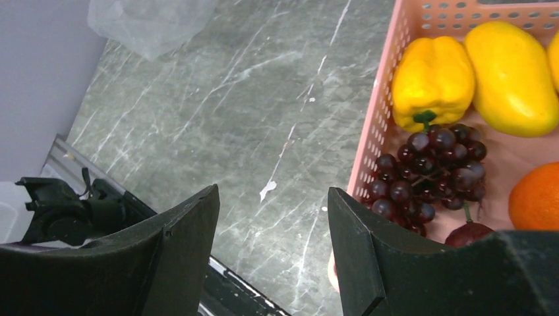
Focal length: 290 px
**Question:** Estimate the left/right move needed to align the gripper with the pink basket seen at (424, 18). Reply in plain English.
**Answer:** To be in line with the pink basket, the fingertips should slide 15.1 cm right.

**Question:** how much further forward from the jaw tips to the yellow bell pepper seen at (434, 81)
Reply in plain English.
**Answer:** The along-axis distance from the fingertips to the yellow bell pepper seen at (434, 81) works out to 13.1 cm.

**Question:** lateral offset of the yellow bell pepper seen at (434, 81) from the gripper fingers? Reply in plain English.
**Answer:** Lining my fingers up with the yellow bell pepper seen at (434, 81) takes a sideways move of 13.7 cm right.

**Question:** How far is the pink basket in front of your fingers, counting only the direction they point? Reply in plain English.
**Answer:** The axial distance from the jaws to the pink basket is 22.2 cm.

